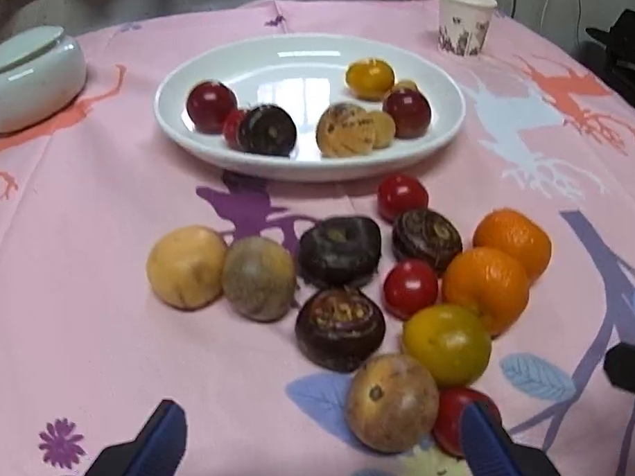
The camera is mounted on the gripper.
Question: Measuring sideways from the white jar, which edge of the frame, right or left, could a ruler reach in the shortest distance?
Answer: left

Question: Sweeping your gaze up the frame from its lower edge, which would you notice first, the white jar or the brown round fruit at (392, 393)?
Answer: the brown round fruit

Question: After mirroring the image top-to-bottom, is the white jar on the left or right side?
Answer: left

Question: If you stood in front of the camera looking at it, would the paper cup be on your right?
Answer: no

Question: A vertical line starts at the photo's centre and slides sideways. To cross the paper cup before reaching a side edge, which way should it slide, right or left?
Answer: right

